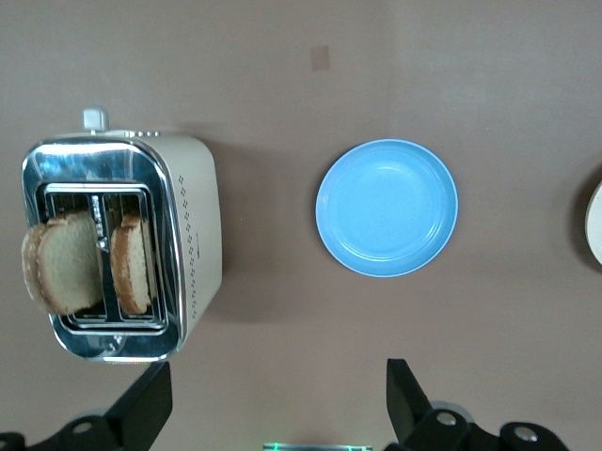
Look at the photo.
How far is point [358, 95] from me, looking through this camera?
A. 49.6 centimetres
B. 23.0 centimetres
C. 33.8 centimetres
A. 49.6 centimetres

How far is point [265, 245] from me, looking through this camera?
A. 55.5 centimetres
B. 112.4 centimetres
A. 55.5 centimetres

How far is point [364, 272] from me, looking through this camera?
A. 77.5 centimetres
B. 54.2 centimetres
B. 54.2 centimetres

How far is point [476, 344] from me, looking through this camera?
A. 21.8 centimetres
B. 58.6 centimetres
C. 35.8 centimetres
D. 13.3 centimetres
B. 58.6 centimetres

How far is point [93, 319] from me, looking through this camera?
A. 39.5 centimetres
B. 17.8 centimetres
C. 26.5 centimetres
A. 39.5 centimetres

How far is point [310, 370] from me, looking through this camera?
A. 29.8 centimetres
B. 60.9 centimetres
B. 60.9 centimetres

